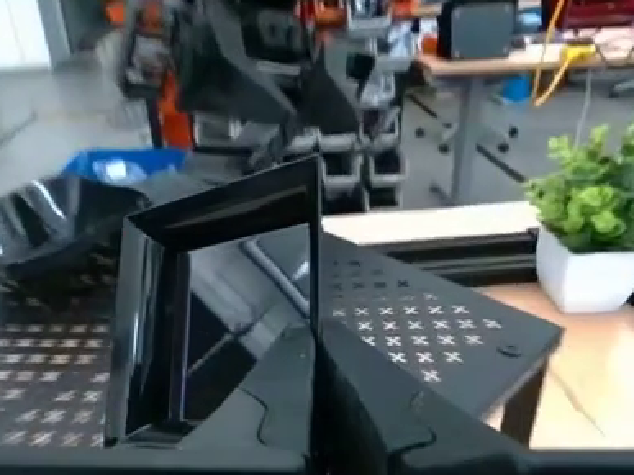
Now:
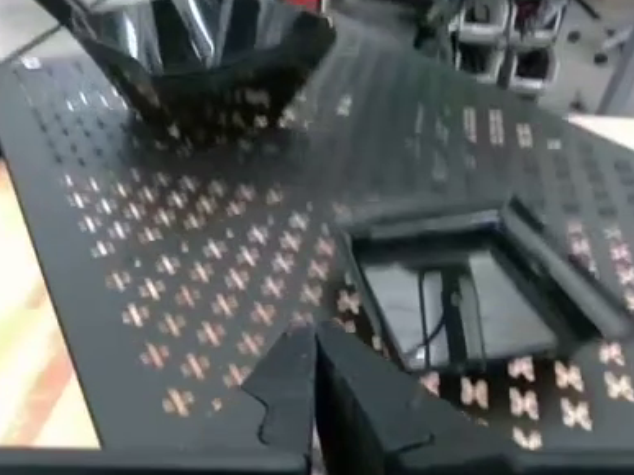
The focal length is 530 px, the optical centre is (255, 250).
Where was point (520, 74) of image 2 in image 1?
[377, 171]
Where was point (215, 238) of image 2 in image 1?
[65, 388]
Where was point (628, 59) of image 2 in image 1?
[462, 148]
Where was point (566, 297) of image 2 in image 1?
hidden
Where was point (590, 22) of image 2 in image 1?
[430, 119]
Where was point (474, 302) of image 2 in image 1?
hidden
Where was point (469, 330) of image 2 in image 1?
hidden
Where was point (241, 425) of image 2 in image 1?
on the gripper
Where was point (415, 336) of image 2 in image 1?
hidden
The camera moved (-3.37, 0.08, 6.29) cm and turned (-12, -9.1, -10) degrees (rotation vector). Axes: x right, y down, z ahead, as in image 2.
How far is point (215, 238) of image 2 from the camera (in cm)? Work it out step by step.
Same point in image 1: (65, 388)
Lens distortion: small
Without the rotation = (65, 388) rotated by (12, 9.1, 10) degrees = (149, 246)
Disparity in x = 149 - 215 = -66 px
Pixels from centre = 149 - 255 = -106 px
Depth = (focal length × move right - pixels from centre × move ahead) / disparity = (530 × (-3.37) - (-106) × 6.29) / (-66) = (-1786.1 - (-666.74)) / (-66) = -1119.36 / (-66) = 17.0 cm
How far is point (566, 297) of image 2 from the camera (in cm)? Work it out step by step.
Same point in image 1: hidden, so can't triangulate
Estimated depth ≈ 14.4 cm
